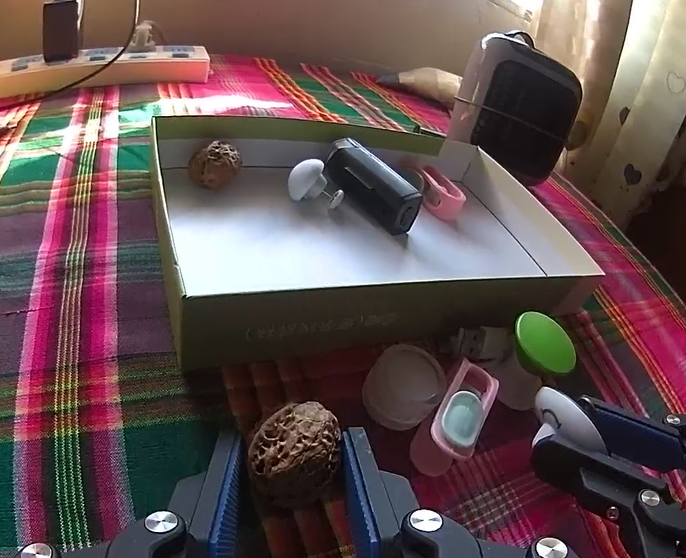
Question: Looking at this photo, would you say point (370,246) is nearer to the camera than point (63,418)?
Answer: No

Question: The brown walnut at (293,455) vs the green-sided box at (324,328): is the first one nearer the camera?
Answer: Yes

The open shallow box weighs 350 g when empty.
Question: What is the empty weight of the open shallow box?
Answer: 350 g

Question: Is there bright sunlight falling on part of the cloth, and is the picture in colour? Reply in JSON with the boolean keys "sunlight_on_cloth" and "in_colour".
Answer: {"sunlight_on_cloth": true, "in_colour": true}

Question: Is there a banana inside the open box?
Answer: No, there isn't.

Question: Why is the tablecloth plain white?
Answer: It isn't; it's a multicoloured plaid.

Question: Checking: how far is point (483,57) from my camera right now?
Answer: 31.5 centimetres

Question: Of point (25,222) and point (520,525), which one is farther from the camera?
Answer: Point (25,222)

